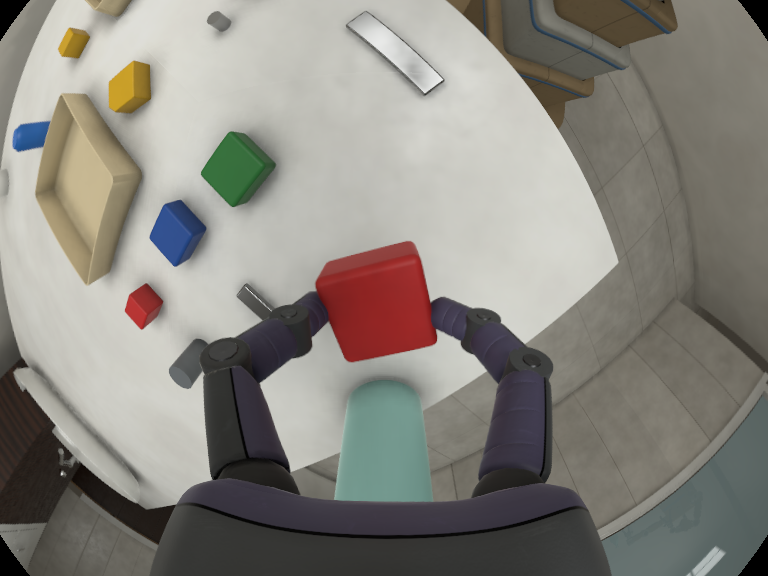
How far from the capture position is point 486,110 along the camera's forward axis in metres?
0.196

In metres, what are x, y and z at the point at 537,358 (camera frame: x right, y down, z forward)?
(0.055, 0.025, 0.086)

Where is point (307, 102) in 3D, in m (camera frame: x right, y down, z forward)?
(-0.066, -0.161, 0.195)

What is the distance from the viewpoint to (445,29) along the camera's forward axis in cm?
16.2

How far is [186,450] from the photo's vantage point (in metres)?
0.449

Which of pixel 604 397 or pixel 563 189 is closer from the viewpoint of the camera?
pixel 563 189

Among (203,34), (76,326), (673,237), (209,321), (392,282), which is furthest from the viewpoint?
(673,237)

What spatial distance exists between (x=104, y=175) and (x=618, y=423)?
2.296 meters

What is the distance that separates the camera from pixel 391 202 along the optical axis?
0.767ft

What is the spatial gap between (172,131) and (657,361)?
92.87 inches

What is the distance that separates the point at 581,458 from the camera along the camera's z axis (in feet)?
3.876

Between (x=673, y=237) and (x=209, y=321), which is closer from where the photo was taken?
(x=209, y=321)

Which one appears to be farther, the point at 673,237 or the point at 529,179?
the point at 673,237

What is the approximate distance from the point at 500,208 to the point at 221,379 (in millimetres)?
249

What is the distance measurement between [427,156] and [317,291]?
162 millimetres

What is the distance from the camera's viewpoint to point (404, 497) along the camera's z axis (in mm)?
181

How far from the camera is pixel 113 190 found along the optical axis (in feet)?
0.571

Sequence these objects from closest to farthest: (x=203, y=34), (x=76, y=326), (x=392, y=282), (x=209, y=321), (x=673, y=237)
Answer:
1. (x=392, y=282)
2. (x=203, y=34)
3. (x=209, y=321)
4. (x=76, y=326)
5. (x=673, y=237)

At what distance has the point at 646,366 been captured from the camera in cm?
120.0

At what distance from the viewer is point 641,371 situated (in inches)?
47.80

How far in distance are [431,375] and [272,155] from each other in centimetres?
29.3

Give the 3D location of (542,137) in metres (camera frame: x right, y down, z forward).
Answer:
(0.149, -0.142, 0.202)

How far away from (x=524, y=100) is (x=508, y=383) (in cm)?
24.7
